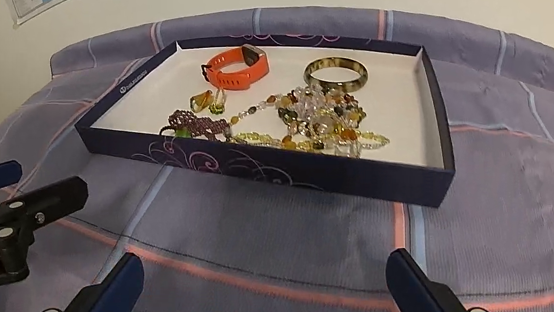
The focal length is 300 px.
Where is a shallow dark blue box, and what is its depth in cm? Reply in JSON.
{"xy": [408, 183], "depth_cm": 15.3}
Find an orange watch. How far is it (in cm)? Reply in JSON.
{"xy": [249, 55], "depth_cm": 30.5}
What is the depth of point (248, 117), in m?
0.250
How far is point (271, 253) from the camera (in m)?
0.158
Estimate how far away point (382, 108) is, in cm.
23.6
